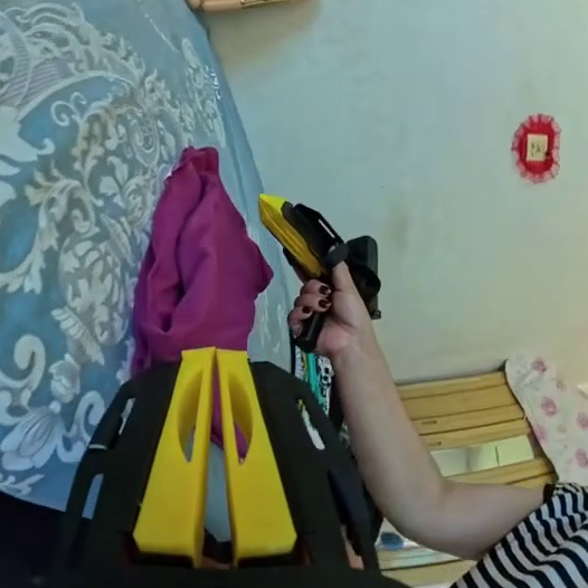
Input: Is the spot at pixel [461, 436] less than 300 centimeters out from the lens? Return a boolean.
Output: True
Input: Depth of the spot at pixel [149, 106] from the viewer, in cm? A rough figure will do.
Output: 27
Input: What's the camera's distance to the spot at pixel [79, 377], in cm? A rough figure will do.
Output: 12
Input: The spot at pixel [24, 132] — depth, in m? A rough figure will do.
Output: 0.11
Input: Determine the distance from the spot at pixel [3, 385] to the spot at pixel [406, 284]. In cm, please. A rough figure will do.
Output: 140
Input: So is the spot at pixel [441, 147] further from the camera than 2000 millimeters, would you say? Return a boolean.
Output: False
